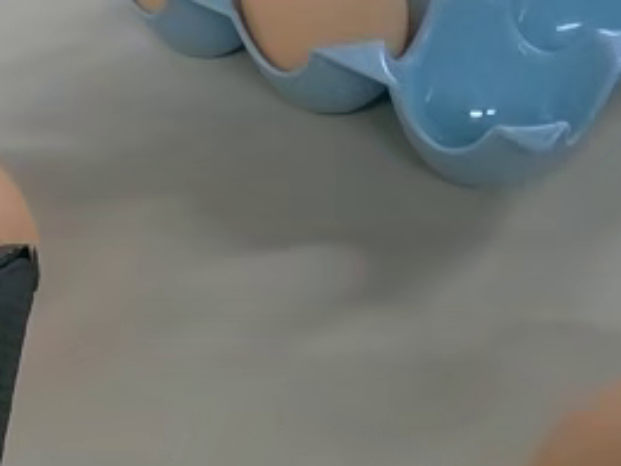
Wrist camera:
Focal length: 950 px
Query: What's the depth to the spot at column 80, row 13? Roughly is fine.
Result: 28 cm
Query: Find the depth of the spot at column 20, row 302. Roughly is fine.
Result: 10 cm
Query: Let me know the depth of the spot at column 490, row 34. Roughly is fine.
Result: 22 cm
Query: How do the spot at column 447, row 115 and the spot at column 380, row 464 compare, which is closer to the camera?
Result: the spot at column 380, row 464
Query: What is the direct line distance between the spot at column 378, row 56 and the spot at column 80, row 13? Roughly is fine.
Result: 11 cm
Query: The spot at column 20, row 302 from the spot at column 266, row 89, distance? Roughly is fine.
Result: 16 cm
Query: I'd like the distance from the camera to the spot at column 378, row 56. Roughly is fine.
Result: 22 cm
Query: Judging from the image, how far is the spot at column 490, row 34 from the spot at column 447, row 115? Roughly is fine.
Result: 2 cm
